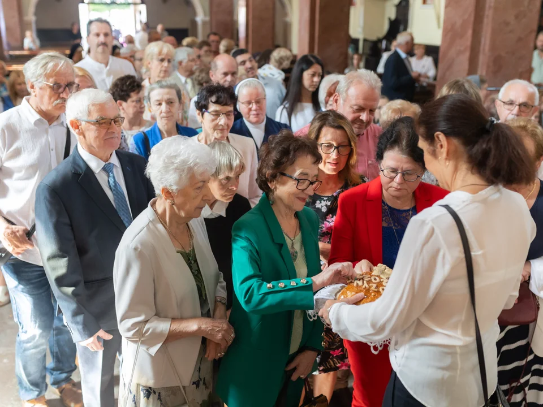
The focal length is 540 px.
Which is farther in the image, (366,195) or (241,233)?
(366,195)

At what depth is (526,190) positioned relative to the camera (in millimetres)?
2598

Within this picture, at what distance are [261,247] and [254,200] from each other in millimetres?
1589

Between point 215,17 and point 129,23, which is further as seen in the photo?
point 129,23

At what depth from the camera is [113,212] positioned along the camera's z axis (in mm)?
2672

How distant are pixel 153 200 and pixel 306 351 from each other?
3.17 feet

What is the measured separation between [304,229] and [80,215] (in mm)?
1076

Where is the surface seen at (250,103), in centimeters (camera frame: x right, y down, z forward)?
(-17, -81, 436)

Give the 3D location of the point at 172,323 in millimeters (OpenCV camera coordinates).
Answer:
(-397, 481, 2168)

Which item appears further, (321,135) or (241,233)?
(321,135)

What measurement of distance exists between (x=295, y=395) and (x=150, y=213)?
3.52ft

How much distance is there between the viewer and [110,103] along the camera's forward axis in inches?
107

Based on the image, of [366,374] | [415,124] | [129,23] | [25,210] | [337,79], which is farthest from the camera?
[129,23]

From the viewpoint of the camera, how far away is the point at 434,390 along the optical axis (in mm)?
1855

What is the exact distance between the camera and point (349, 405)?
347 cm

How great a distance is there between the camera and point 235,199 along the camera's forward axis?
3116mm

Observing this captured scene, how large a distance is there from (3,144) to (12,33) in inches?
861

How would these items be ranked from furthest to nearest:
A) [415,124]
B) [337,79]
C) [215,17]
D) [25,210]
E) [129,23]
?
[129,23], [215,17], [337,79], [25,210], [415,124]

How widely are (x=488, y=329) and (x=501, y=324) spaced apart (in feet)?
2.26

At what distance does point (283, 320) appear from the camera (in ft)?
7.64

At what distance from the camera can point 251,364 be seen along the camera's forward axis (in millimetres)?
2275

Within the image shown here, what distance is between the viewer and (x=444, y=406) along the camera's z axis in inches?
73.3

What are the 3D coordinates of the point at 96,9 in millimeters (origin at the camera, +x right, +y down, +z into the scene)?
(-9826, -10873, 30214)
